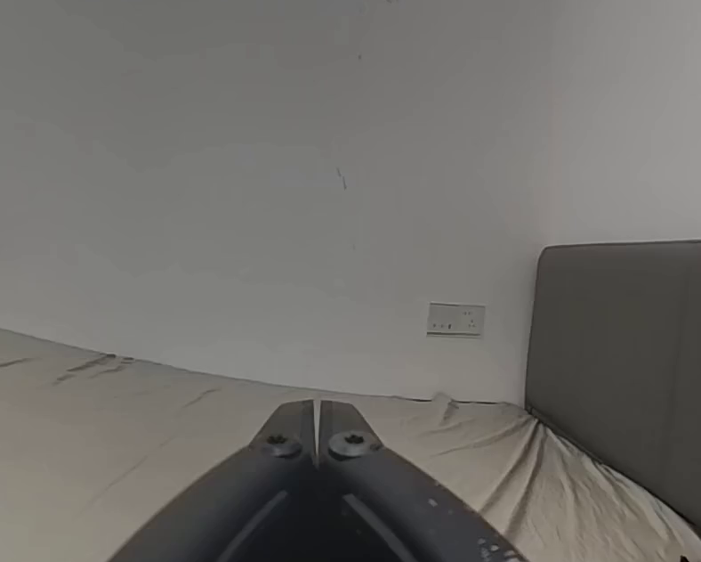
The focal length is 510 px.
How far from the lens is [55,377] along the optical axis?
3.841ft

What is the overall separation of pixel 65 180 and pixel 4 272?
0.390m

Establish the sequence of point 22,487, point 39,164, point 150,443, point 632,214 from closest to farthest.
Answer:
1. point 22,487
2. point 150,443
3. point 632,214
4. point 39,164

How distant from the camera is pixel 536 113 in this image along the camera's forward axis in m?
1.496

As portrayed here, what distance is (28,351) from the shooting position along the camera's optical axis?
1299 millimetres

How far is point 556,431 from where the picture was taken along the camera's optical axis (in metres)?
1.267

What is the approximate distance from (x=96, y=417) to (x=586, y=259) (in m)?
1.206

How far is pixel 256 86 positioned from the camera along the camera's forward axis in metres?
1.438

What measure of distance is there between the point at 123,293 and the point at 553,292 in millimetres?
1272

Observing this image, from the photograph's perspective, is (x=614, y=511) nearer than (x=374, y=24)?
Yes

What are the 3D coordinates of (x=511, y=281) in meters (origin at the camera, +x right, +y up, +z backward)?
(0.499, -0.013, -1.532)

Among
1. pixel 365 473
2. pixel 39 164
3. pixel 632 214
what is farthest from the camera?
pixel 39 164

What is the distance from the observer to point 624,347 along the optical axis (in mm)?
987

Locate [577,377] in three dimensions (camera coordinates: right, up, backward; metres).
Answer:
(0.563, -0.255, -1.183)

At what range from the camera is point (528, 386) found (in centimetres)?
148.3

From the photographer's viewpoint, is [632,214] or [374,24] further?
[374,24]

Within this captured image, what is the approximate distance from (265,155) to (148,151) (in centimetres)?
37.1

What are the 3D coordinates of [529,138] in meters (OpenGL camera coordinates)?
(0.577, 0.437, -1.501)

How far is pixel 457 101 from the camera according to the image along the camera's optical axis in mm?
1479

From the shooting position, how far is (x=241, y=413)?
1218 millimetres

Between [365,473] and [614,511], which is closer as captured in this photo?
[365,473]

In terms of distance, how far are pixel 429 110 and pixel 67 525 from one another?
54.92 inches

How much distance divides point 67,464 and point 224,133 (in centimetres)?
103.5
